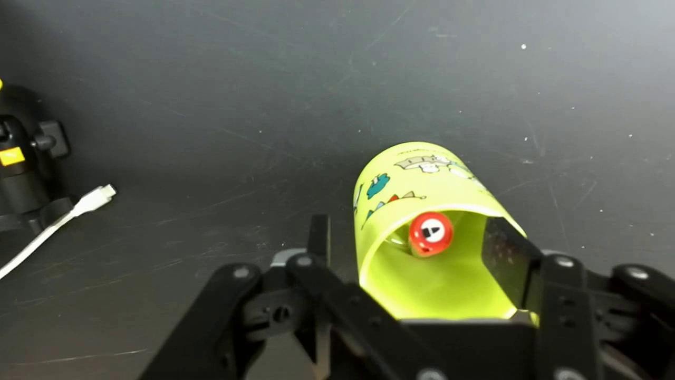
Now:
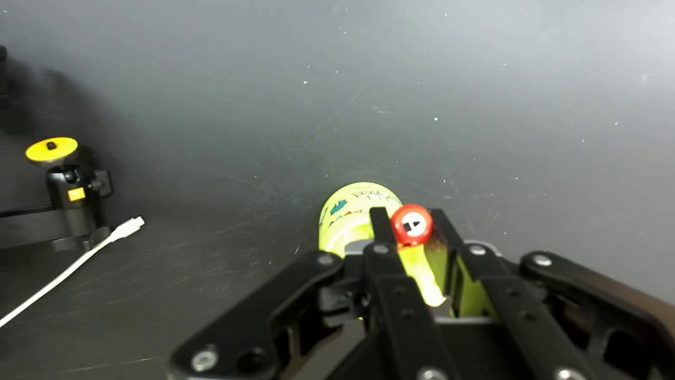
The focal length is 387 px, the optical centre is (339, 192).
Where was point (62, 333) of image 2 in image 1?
[35, 321]
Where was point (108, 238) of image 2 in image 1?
[71, 212]
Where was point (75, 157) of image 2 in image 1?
[2, 104]
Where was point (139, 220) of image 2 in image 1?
[108, 190]
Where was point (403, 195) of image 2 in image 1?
[465, 158]
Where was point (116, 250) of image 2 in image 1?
[85, 226]
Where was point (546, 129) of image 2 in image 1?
out of view
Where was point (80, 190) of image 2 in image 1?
[16, 150]
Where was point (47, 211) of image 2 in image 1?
out of view
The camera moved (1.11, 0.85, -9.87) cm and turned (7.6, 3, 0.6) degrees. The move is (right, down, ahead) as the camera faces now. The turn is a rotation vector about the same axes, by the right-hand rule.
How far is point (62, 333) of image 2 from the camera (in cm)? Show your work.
Match in image 1: (35, 321)
Lens distortion: small
Without the rotation = (35, 321) rotated by (-7.6, -3, -0.6) degrees = (-17, 392)
Parallax in x = -17 − 62 = -79 px
Pixels from centre = -17 − 339 = -356 px
Depth = (focal length × move right − pixels from centre × move ahead) / parallax = (387 × 1.11 − (-356) × (-9.87)) / (-79) = (429.57 − 3513.72) / (-79) = -3084.15 / (-79) = 39.0 cm
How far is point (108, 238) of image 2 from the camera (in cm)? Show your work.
Match in image 1: (71, 212)
Lens distortion: small
Without the rotation = (71, 212) rotated by (-7.6, -3, -0.6) degrees = (35, 269)
Parallax in x = 35 − 108 = -73 px
Pixels from centre = 35 − 339 = -304 px
Depth = (focal length × move right − pixels from centre × move ahead) / parallax = (387 × 1.11 − (-304) × (-9.87)) / (-73) = (429.57 − 3000.48) / (-73) = -2570.91 / (-73) = 35.2 cm
